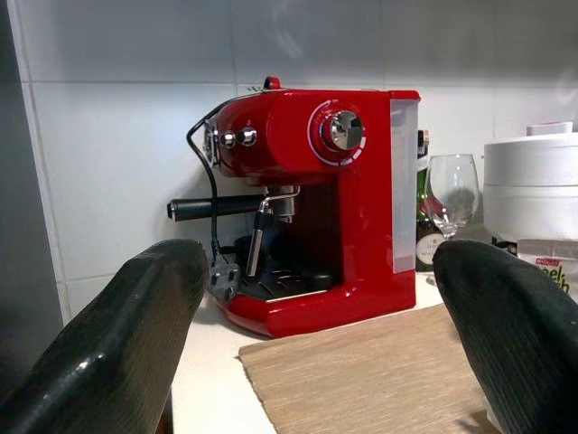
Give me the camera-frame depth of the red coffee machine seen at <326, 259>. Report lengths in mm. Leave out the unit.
472

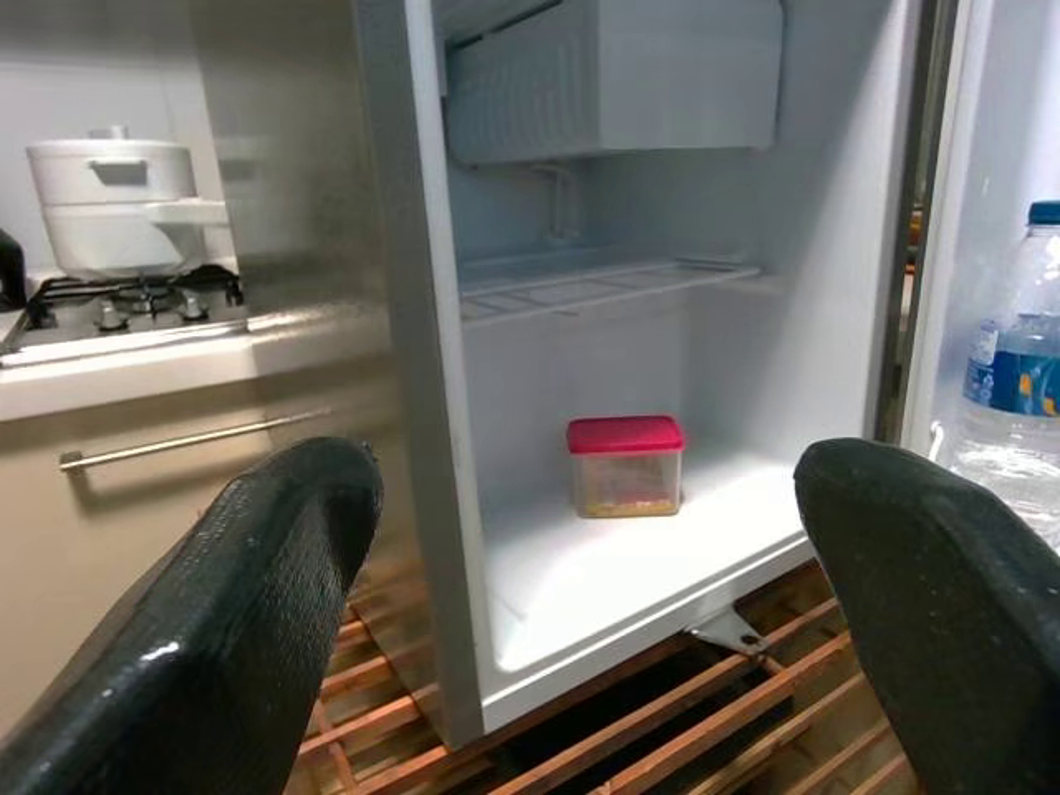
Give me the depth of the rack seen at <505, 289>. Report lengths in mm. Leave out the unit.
550

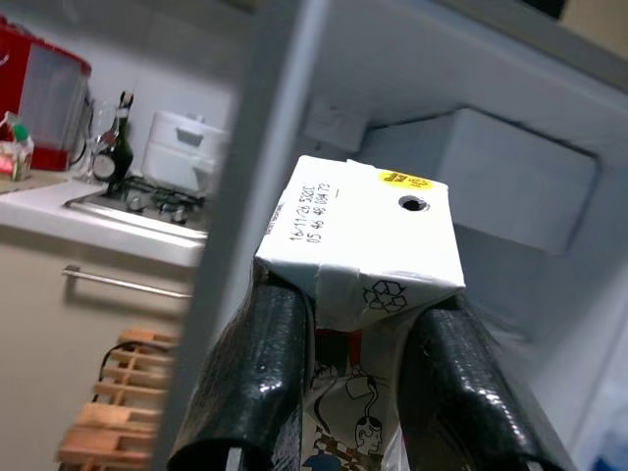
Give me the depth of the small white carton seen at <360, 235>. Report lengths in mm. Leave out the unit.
76

